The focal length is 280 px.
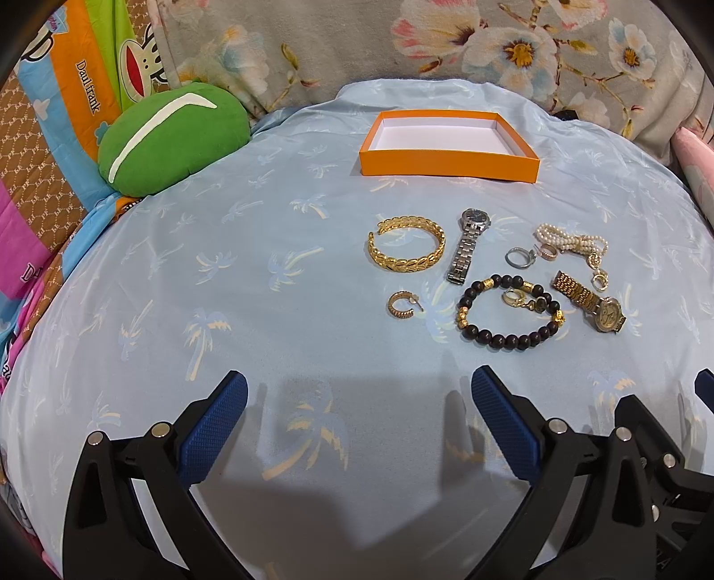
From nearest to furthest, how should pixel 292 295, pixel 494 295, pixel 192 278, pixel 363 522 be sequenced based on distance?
pixel 363 522 < pixel 494 295 < pixel 292 295 < pixel 192 278

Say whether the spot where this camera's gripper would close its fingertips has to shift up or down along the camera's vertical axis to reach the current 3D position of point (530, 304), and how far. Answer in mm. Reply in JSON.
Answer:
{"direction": "up", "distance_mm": 26}

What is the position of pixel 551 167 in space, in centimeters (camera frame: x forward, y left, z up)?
(27.5, -26.3, 16.6)

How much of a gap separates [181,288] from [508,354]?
0.802ft

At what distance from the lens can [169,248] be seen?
24.6 centimetres

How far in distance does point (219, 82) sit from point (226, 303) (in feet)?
2.027

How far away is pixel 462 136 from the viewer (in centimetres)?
35.6

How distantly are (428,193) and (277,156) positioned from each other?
26.7cm

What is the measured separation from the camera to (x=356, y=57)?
1.339ft

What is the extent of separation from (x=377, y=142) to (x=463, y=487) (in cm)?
40.8

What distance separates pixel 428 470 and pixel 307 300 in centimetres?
12.2

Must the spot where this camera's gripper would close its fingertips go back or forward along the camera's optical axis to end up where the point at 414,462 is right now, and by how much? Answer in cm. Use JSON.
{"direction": "back", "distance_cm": 2.9}

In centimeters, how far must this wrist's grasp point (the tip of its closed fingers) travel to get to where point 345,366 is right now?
1.2

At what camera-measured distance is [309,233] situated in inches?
8.88

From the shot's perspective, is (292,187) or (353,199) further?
(292,187)

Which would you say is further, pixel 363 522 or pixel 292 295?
pixel 292 295

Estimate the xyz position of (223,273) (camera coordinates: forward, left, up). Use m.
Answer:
(0.205, 0.109, 0.013)

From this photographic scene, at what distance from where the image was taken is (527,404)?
0.075 m

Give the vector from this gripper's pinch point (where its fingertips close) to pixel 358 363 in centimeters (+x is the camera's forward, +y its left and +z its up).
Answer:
(0.9, -0.1, -0.4)

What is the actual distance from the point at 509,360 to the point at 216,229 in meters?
0.283

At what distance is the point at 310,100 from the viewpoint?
19.61 inches

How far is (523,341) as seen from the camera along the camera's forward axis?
0.416ft

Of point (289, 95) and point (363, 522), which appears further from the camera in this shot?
point (289, 95)

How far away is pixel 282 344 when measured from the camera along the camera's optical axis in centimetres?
15.3

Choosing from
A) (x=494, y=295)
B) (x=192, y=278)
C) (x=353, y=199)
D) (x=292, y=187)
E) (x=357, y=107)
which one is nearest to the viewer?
(x=494, y=295)

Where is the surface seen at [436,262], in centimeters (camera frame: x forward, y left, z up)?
(18.3, -5.4, 1.9)

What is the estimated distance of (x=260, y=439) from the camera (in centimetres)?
11.5
